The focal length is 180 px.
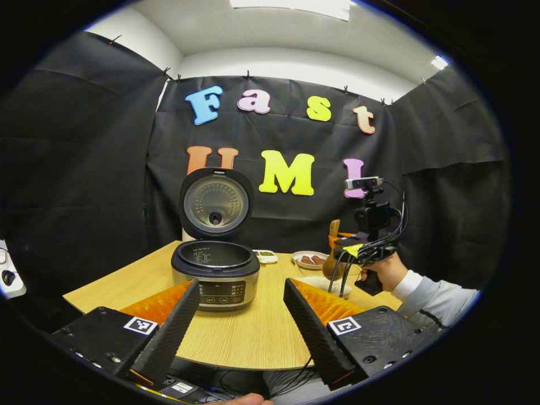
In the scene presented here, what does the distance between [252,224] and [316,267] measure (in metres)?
0.461

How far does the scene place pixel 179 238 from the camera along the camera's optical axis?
945 millimetres

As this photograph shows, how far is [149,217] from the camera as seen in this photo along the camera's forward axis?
0.902m

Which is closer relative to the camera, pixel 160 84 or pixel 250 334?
pixel 250 334

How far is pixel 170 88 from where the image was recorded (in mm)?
894

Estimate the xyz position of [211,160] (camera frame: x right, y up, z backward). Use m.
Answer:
(-0.330, 0.276, -0.968)

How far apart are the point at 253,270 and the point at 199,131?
97.1 centimetres

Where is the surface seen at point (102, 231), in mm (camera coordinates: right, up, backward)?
(-818, -163, -582)

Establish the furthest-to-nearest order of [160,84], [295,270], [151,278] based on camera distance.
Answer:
1. [160,84]
2. [295,270]
3. [151,278]

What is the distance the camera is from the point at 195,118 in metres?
0.951

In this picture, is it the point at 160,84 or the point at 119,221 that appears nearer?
the point at 119,221

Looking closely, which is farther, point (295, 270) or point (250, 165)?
point (250, 165)

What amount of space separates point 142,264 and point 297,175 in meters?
0.932

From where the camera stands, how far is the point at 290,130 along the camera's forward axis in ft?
3.394

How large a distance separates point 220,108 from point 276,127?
0.387m

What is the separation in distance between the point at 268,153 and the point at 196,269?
854 millimetres

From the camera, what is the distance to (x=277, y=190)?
3.353ft

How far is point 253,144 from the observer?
101.1 cm

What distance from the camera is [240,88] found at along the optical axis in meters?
0.993

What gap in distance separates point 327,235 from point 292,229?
22.9 centimetres

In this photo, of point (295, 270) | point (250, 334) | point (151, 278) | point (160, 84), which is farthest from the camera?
point (160, 84)

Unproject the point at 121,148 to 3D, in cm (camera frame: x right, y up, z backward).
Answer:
(-77.1, 33.8, -66.8)

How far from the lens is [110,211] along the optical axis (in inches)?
25.22
